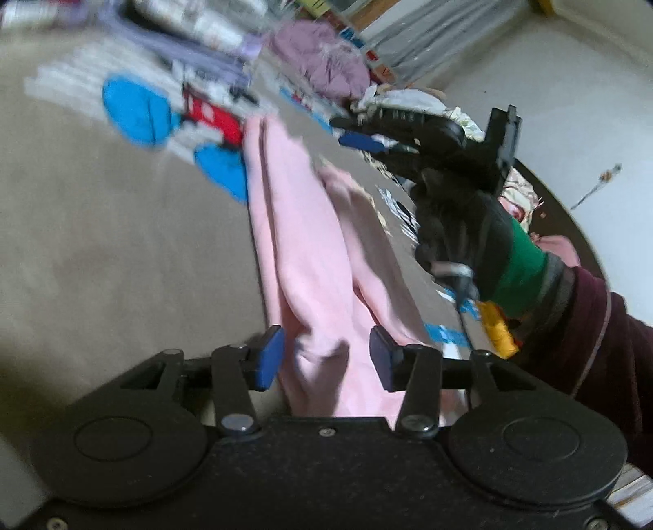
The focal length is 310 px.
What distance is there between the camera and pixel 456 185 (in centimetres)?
24.5

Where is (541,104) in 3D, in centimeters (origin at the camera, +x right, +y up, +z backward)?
(128.3, 95.0, -131.3)

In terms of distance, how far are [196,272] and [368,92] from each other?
158.8cm

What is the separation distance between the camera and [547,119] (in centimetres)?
128.2

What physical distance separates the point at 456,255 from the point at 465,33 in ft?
6.904

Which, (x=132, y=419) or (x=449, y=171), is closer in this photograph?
(x=132, y=419)

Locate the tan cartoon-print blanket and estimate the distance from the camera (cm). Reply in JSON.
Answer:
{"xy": [101, 253], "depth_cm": 11.2}

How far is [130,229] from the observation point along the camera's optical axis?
134mm

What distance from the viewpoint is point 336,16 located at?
1.304 metres

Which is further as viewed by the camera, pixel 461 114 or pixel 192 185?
pixel 461 114

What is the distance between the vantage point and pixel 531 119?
135.8 cm

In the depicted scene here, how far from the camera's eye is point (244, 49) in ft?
1.241

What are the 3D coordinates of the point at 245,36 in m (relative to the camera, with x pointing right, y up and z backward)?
(-0.129, 0.350, -0.363)

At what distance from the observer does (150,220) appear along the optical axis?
14.8 cm

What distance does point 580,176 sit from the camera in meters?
1.109

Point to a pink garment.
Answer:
[309, 253]

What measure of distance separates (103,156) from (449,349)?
17.17 inches

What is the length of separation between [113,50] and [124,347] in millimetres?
337
